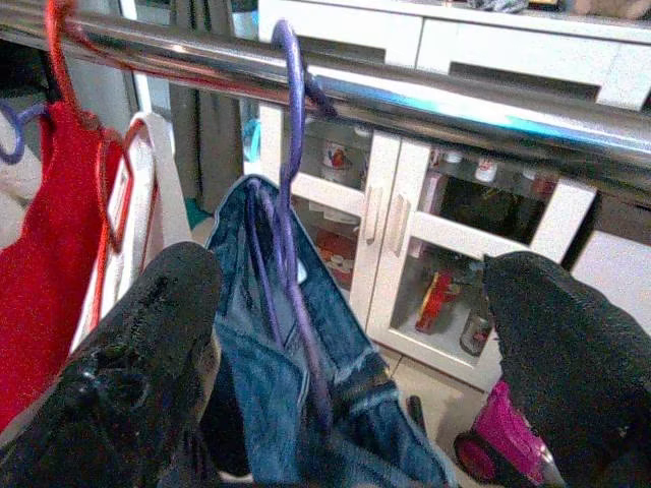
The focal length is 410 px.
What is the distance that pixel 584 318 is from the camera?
0.071 meters

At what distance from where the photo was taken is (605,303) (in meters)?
0.074

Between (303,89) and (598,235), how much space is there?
31.36 inches

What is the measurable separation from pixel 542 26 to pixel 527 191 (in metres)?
0.281

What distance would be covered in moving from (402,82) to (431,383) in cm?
106.0

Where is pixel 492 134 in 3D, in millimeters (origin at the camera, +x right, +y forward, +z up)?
(45, 111, 28)

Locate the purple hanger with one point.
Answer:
(290, 173)

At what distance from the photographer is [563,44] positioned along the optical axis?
0.622 metres

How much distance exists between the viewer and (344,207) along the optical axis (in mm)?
1003

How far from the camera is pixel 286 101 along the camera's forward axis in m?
0.136

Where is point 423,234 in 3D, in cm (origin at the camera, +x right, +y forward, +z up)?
(21.7, 90.4, 0.6)

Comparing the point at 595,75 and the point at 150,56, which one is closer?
the point at 150,56

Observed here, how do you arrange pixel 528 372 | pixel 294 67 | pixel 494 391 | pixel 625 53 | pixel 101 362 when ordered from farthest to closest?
pixel 494 391 > pixel 625 53 > pixel 294 67 > pixel 528 372 > pixel 101 362

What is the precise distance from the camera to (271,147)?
993mm

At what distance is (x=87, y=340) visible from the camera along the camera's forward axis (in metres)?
0.065

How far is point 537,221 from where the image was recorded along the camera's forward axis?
0.784 metres

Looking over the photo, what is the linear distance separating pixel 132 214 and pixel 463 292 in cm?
92.5

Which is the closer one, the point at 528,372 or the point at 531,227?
the point at 528,372
